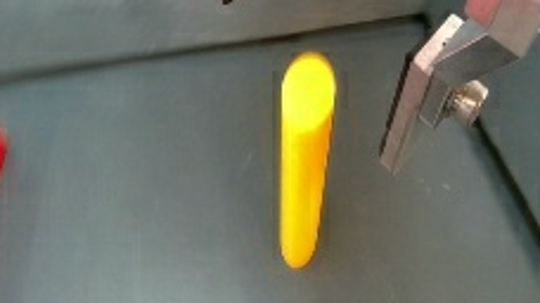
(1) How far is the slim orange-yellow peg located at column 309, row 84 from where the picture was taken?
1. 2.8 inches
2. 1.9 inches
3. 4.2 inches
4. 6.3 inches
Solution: 4.
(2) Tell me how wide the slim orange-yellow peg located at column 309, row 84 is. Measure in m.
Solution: 0.019 metres
